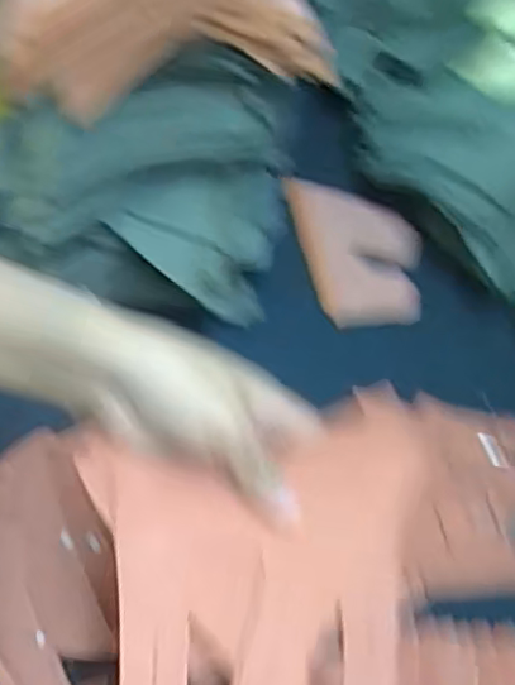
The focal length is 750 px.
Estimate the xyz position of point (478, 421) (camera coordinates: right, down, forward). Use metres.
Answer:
(0.180, 0.065, 0.609)

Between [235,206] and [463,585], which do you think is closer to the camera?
[463,585]

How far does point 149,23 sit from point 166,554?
34.1 cm

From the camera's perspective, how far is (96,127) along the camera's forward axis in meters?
0.522

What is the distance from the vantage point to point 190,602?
338 mm

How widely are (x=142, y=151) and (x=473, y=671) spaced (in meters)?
0.423

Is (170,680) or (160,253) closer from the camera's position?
(170,680)

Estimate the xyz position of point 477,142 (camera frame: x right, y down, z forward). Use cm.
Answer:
(19.2, -17.4, 67.2)

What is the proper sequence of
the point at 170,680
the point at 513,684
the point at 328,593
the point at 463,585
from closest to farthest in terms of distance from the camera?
the point at 170,680
the point at 328,593
the point at 513,684
the point at 463,585

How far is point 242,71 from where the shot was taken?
535 millimetres

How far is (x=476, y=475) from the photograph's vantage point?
0.589 m

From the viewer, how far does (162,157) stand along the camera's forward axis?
1.776ft

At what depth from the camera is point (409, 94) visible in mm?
702

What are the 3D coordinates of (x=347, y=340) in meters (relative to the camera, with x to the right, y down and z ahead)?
(0.081, -0.001, 0.677)

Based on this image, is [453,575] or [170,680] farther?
[453,575]

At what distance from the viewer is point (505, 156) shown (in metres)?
0.666

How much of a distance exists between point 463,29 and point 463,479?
453 millimetres

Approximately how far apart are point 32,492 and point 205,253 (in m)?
0.218

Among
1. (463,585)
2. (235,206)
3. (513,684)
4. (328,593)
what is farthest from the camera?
(235,206)

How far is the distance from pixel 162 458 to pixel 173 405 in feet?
0.091

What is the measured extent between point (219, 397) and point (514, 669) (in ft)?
1.045

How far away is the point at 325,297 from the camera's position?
0.697 metres

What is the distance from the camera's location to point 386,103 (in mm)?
710
